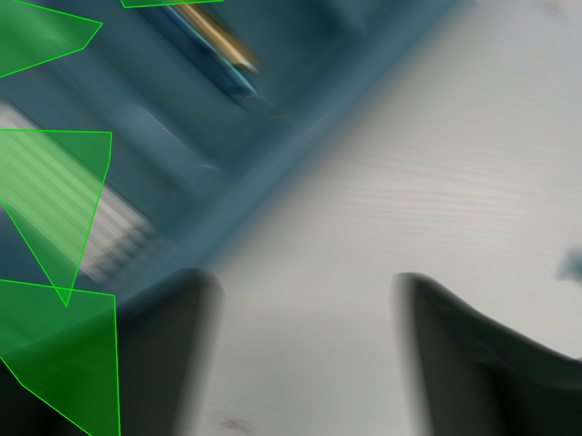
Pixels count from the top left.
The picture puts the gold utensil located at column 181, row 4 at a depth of 0.27 meters.
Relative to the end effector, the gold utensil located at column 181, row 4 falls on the left.
